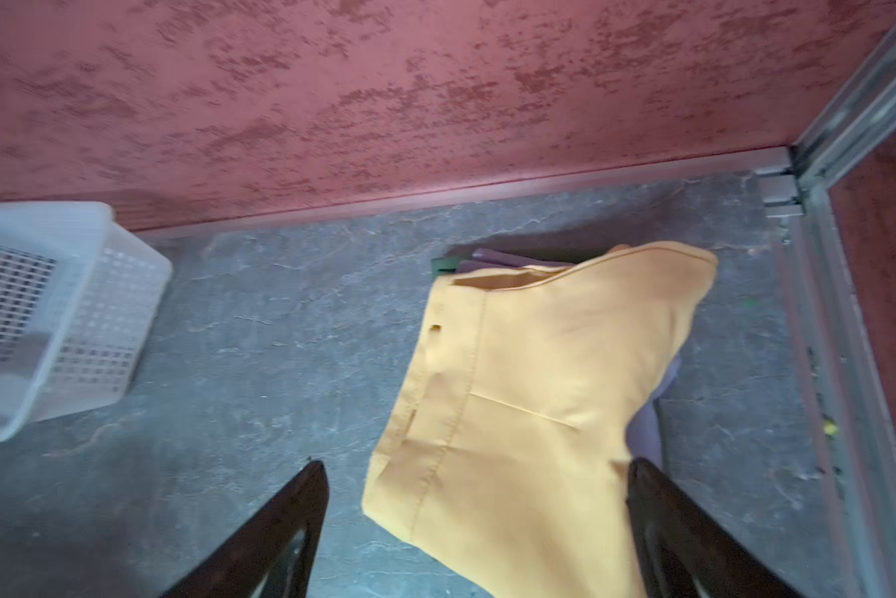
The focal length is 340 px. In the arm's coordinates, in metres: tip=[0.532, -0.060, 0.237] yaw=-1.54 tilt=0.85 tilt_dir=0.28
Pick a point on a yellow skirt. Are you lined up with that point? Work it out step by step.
Yellow skirt: at (533, 394)
Spot straight below the gripper: (534, 450)
Offset right in the picture ≈ 0.001 m
Offset up in the picture ≈ 0.035 m
Picture right, in the arm's axes = (cos(yaw), sin(yaw)) = (cos(-1.54), sin(-1.54)) = (0.031, -1.000)
Picture up, in the arm's axes = (-sin(yaw), cos(yaw)) = (1.000, 0.031)
Move = offset right · picture right + offset up · picture up = 0.001 · (0.031, -1.000) + 0.035 · (1.000, 0.031) = (0.035, 0.000) m
New position = tip + move = (0.532, -0.060) + (0.035, 0.000) = (0.567, -0.060) m
Distance to move = √(0.035² + 0.000²) = 0.035 m
Lined up (within 0.02 m)? 0.035 ≥ 0.02, so no
